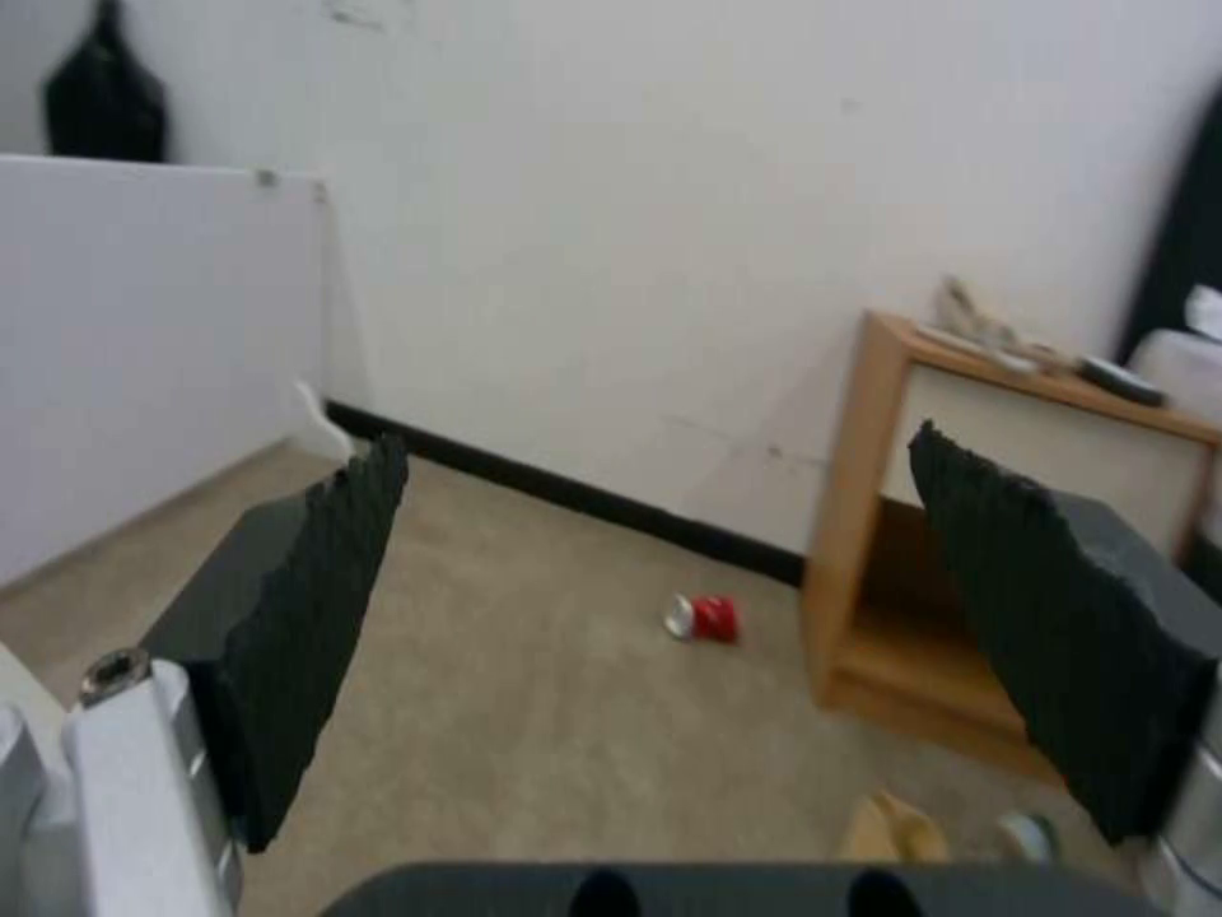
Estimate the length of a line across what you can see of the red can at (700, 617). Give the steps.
Physical span ≈ 12.0 cm
Edges: (665, 617), (736, 619)
Apparent span = √((736 − 665)² + (619 − 617)²) = 71 px
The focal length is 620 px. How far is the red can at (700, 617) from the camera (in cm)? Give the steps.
Distance from the camera = focal length × physical span / apparent span = 620 × 12.0 / 71 = 104.8 cm
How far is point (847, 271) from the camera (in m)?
1.108
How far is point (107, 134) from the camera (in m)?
1.305
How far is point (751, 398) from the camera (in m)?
1.194
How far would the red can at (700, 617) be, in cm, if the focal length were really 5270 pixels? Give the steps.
Distance from the camera = focal length × physical span / apparent span = 5270 × 12.0 / 71 = 890.7 cm
